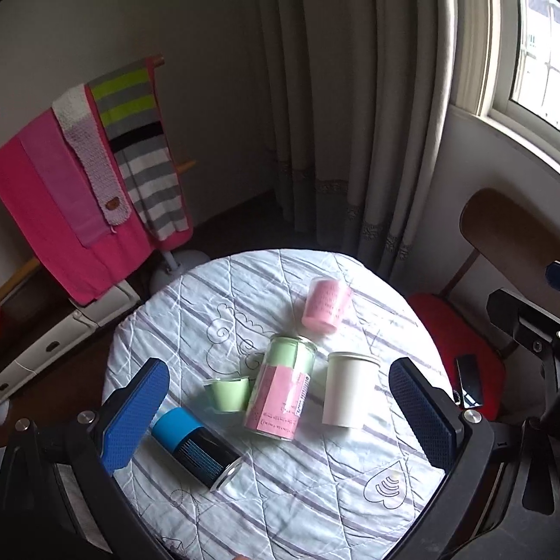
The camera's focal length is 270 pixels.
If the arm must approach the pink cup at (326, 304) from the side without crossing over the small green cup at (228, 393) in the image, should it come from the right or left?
Right
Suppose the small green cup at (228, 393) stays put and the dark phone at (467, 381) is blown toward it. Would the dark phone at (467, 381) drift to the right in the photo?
No
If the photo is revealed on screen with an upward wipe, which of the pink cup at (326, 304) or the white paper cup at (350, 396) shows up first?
The white paper cup
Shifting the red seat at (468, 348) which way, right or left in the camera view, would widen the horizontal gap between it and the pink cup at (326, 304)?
Right
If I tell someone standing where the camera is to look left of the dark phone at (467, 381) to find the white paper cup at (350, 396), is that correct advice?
Yes
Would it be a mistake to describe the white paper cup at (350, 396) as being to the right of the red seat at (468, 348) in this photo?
Yes
